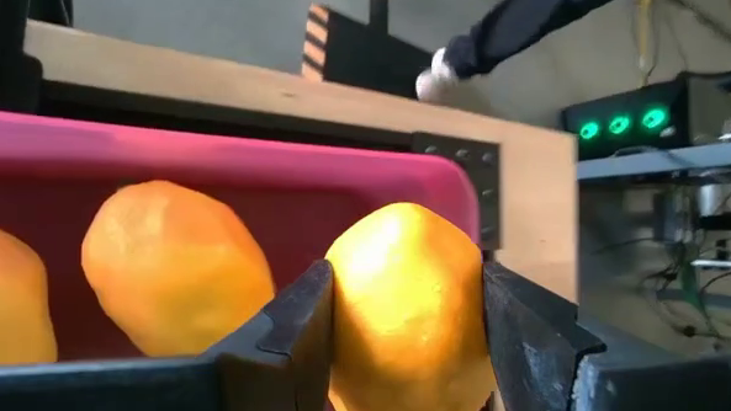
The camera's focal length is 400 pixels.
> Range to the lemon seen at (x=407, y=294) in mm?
90mm
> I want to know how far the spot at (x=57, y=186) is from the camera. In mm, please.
137mm
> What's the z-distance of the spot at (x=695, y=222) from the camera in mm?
2001mm
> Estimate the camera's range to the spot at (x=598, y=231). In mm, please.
1697mm
